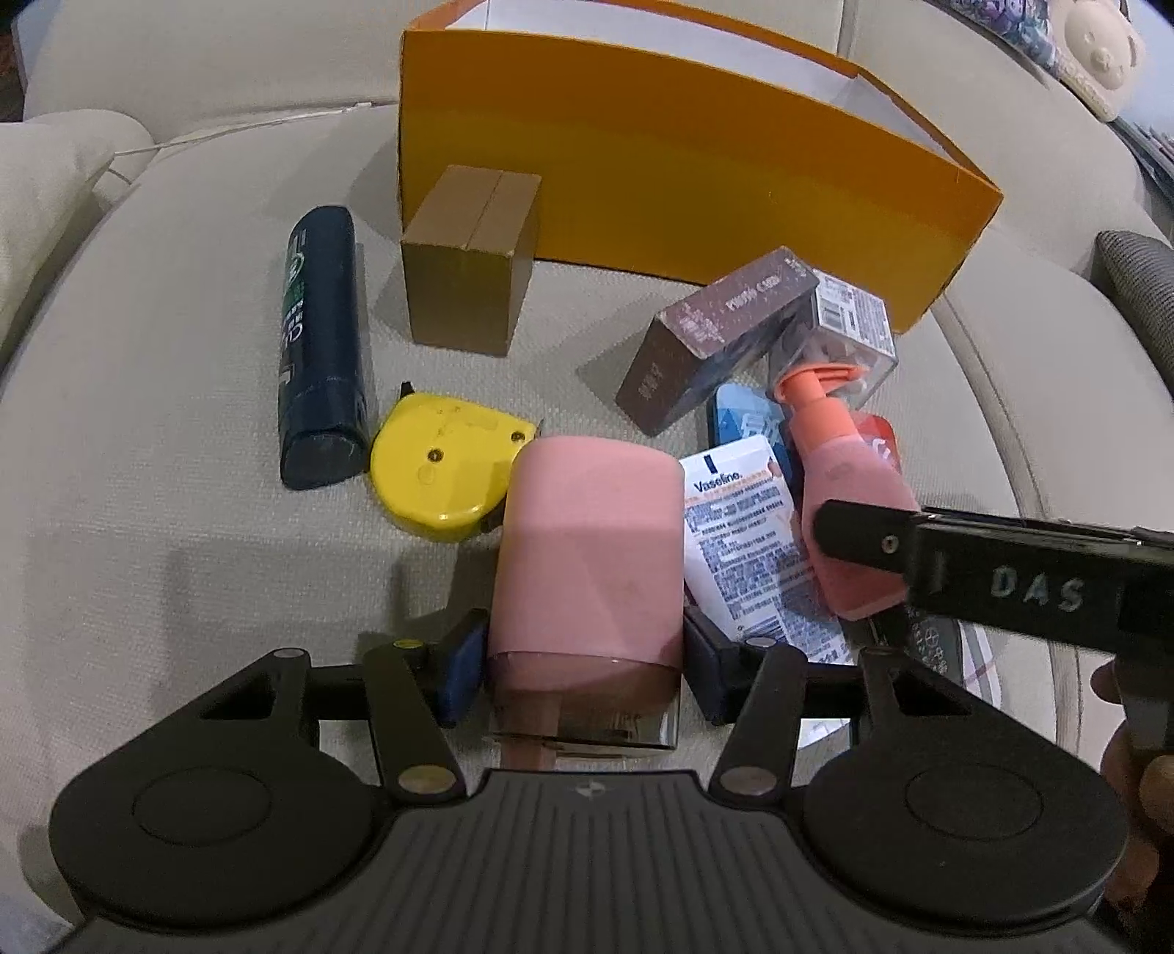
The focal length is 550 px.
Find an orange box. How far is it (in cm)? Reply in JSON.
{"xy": [687, 140], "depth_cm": 19.7}
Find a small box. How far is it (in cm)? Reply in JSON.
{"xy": [467, 243], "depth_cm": 19.5}
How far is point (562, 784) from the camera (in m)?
0.061
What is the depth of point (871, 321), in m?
0.236
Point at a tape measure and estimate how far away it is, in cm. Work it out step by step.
Location: (442, 455)
Opposite edges: (409, 531), (473, 402)
Apparent size = √((473 − 409)² + (531 − 402)²) = 144 px
Real size ≈ 5.6 cm
Depth = focal length × real size ÷ apparent size = 550 × 5.6 ÷ 144 = 21.4 cm
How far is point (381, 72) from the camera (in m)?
0.367
